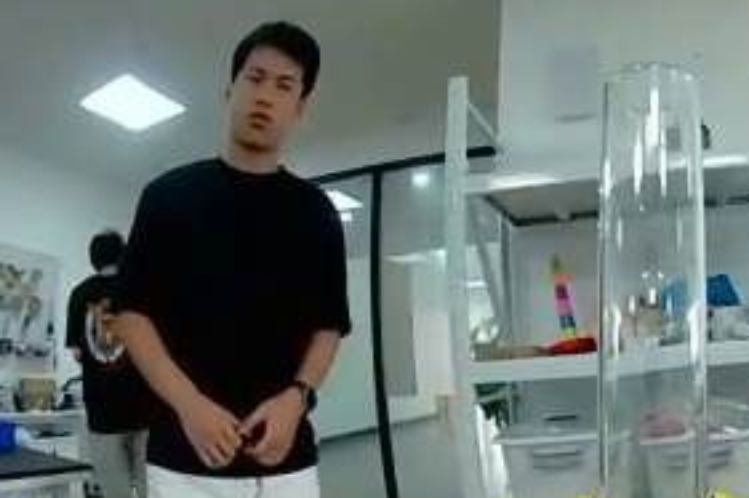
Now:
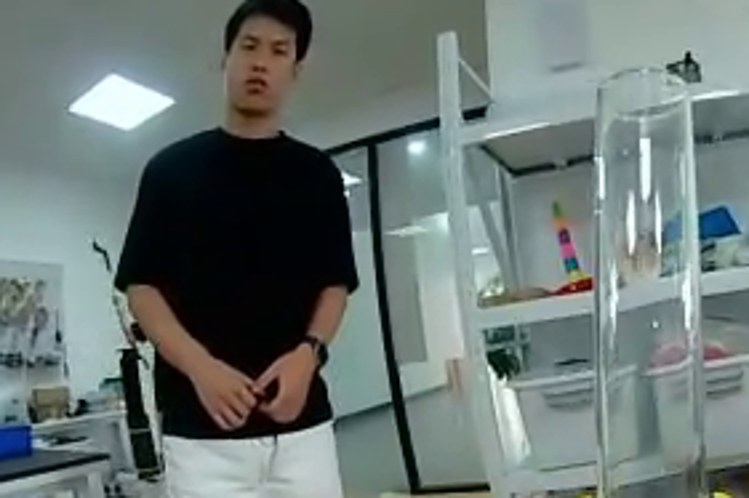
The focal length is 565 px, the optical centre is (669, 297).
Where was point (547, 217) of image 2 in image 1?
[546, 270]
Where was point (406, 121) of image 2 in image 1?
[413, 153]
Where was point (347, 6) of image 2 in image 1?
[358, 40]
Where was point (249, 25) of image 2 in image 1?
[256, 56]
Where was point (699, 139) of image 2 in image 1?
[703, 203]
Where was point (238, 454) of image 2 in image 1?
[221, 492]
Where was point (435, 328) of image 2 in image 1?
[426, 362]
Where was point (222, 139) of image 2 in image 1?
[222, 170]
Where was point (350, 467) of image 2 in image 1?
[331, 494]
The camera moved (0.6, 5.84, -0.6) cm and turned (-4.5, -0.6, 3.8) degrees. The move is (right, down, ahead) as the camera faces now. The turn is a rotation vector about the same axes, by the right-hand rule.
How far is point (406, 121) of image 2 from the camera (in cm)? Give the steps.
Match in image 1: (413, 153)
Lens distortion: too large to triangulate
Depth ~ 306.5 cm
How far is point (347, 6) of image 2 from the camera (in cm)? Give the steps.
Match in image 1: (358, 40)
Lens distortion: too large to triangulate
Depth ~ 212.9 cm
